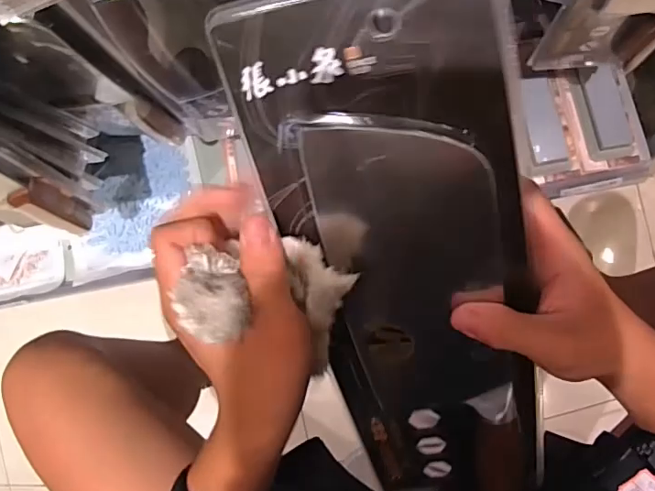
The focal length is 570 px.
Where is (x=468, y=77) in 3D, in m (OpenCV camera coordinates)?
(0.058, -0.070, 0.223)

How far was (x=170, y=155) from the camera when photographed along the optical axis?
2.368 feet

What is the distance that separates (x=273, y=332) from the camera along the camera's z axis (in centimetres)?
25.7

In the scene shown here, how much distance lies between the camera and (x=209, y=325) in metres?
0.238

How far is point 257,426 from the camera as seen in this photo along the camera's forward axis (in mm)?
276

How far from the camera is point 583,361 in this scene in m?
0.259

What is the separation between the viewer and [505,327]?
0.266 meters

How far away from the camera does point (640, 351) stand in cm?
26.6

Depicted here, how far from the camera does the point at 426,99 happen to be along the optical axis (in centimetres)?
23.1

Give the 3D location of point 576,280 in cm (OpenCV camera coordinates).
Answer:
(12.5, 1.8, 26.4)

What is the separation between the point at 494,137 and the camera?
23.7 cm
